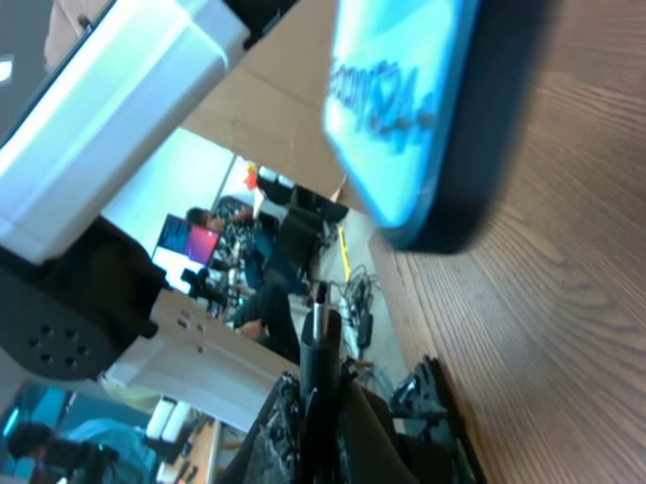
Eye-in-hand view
The camera depth at the point at x=50, y=168 is 0.226 meters.
Between the point at x=240, y=230 and the point at x=76, y=82, the one more in the foreground is the point at x=76, y=82.
The camera depth at the point at x=539, y=313 is 0.435 meters.
Between the point at x=167, y=244 and the point at x=236, y=55, the more distant from the lens is the point at x=167, y=244.
